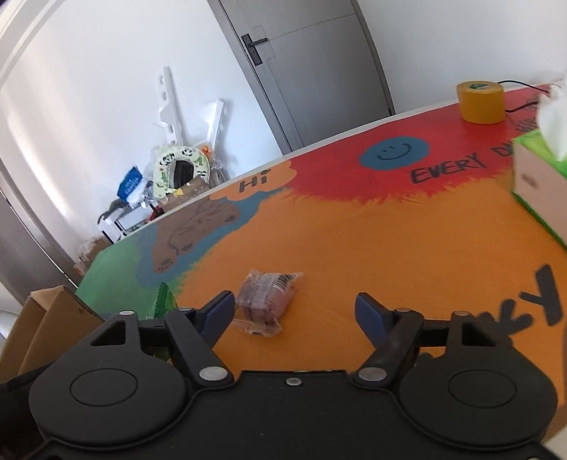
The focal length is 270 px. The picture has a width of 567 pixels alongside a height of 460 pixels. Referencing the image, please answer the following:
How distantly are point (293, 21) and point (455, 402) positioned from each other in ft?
6.053

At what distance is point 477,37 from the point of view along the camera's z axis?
0.525 metres

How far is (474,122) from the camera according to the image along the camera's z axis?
0.299 meters

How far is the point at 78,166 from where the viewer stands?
69.15 inches

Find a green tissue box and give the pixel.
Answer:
(543, 184)

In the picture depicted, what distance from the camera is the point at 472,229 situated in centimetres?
18.2

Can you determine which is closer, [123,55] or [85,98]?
[123,55]

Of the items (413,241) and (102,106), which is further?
(102,106)

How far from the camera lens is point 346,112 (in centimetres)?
169.3

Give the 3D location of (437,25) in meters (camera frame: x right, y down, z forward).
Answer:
(0.580, -0.797, 0.689)

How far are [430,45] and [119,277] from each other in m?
1.315

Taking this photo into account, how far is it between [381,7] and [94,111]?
2.015 m

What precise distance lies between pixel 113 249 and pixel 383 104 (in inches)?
71.59

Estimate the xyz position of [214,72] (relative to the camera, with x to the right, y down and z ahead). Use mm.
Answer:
(-449, -1007, 1483)

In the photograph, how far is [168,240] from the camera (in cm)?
40.2

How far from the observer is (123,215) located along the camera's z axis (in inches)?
73.99

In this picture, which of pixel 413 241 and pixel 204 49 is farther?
pixel 204 49

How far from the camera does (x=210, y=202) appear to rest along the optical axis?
0.439 m
